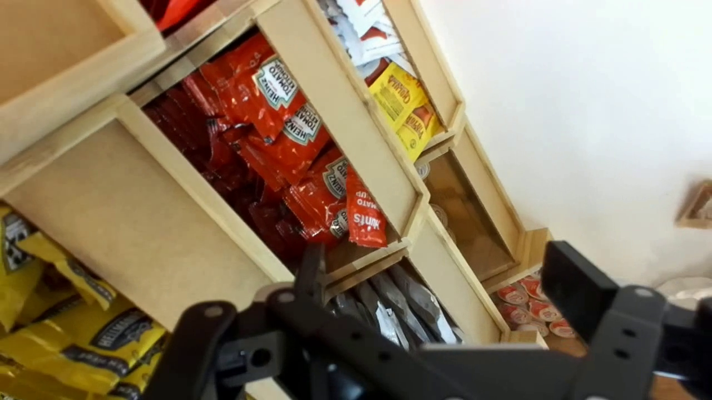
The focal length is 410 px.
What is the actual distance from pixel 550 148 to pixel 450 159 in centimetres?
9.0

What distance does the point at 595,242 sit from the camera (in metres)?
0.422

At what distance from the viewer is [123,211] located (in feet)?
0.409

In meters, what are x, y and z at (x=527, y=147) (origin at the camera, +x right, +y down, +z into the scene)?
(0.156, -0.051, 0.379)

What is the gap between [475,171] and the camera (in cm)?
38.5

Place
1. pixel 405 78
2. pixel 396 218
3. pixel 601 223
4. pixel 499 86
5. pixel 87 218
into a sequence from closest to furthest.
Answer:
pixel 87 218, pixel 396 218, pixel 405 78, pixel 499 86, pixel 601 223

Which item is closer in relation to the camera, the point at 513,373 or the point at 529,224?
the point at 513,373

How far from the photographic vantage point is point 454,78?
359 millimetres

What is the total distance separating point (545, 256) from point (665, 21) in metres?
0.235

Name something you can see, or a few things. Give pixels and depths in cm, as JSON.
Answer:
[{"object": "yellow pouch", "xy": [92, 341], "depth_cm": 11.5}, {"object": "yellow packet", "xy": [397, 96], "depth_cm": 30.5}, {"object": "narrow red packet", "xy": [364, 214], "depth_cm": 24.3}]

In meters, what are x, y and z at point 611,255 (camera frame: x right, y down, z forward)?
(0.263, 0.055, 0.426)

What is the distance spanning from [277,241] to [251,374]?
0.179m

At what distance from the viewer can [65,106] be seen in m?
0.110

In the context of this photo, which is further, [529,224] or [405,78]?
[529,224]

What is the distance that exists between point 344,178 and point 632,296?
0.164 m

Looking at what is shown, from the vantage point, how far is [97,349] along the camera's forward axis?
0.114 metres

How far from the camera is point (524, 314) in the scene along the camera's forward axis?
1.663ft

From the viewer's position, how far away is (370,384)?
0.079m
